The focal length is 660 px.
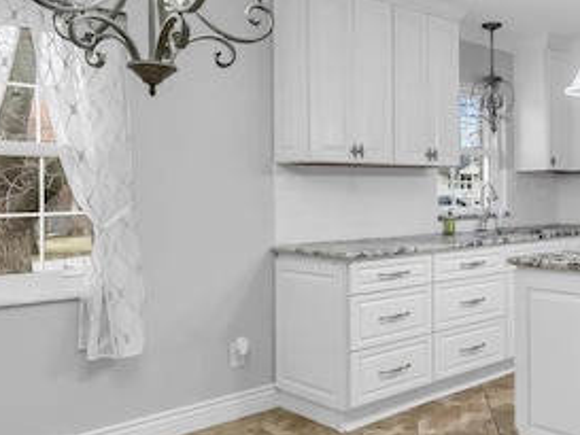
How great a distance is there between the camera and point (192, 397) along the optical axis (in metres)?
3.53

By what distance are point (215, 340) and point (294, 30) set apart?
5.62ft

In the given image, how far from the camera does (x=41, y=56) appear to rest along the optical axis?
304 cm

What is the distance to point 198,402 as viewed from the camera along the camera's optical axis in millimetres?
3546

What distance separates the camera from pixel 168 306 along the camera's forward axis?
3.45 m

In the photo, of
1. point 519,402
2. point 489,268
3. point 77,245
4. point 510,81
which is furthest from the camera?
point 510,81

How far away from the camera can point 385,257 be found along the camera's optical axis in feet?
11.2

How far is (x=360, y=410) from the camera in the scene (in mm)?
3374

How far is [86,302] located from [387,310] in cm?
143

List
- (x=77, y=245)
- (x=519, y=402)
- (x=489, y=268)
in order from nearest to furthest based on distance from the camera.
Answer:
(x=519, y=402) → (x=77, y=245) → (x=489, y=268)

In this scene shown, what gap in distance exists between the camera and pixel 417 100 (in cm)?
403

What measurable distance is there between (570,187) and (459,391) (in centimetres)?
247

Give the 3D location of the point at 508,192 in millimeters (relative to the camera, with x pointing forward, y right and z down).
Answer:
(5072, 1762, -203)

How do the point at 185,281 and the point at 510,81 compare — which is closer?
the point at 185,281

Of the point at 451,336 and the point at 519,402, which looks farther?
the point at 451,336

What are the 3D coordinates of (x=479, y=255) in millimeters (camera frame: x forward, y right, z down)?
(3846, 1147, 234)

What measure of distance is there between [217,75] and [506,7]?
201 cm

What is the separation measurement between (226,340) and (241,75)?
142 cm

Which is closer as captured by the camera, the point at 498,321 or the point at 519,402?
the point at 519,402

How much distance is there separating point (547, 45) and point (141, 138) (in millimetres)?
3200

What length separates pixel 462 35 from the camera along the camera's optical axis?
188 inches

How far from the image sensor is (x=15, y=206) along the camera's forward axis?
10.4ft

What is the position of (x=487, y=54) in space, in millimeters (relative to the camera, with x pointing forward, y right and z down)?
(4952, 1548, -1279)
